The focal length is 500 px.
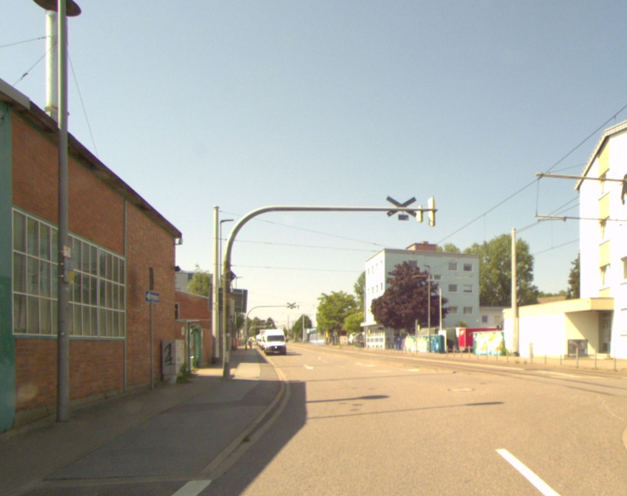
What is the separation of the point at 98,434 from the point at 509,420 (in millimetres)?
7123

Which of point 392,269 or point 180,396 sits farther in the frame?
point 392,269

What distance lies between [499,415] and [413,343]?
1991 inches

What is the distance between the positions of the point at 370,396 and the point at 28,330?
7.76 m

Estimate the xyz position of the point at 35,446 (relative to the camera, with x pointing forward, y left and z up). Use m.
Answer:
(8.32, 3.96, -2.99)

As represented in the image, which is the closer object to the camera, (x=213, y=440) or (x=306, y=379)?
(x=213, y=440)

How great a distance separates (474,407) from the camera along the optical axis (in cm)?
1053

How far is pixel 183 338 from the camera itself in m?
19.9

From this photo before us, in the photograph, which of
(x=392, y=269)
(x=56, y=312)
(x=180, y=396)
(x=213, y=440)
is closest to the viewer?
(x=213, y=440)

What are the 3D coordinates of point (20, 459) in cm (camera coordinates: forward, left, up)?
(777, 389, -296)

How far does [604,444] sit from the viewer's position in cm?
607

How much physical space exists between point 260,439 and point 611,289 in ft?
80.1

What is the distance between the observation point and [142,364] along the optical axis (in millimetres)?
14344

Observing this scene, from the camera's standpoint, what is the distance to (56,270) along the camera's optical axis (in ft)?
35.1

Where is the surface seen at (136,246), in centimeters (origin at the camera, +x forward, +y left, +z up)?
(1442, 417, -9)

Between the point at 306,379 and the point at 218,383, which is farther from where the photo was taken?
the point at 306,379

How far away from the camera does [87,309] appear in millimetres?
11892

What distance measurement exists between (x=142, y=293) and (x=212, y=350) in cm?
1775

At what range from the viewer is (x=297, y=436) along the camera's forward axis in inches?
340

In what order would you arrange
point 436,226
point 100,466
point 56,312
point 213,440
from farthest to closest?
1. point 436,226
2. point 56,312
3. point 213,440
4. point 100,466

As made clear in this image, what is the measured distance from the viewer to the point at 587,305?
25.3 metres

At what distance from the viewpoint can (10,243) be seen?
9.37 metres

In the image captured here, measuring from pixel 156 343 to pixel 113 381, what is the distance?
3544 millimetres
